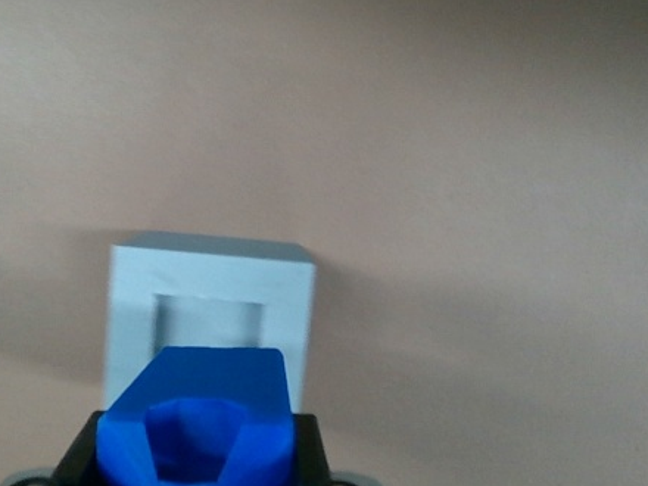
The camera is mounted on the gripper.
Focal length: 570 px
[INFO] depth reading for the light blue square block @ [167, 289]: 25.6 centimetres
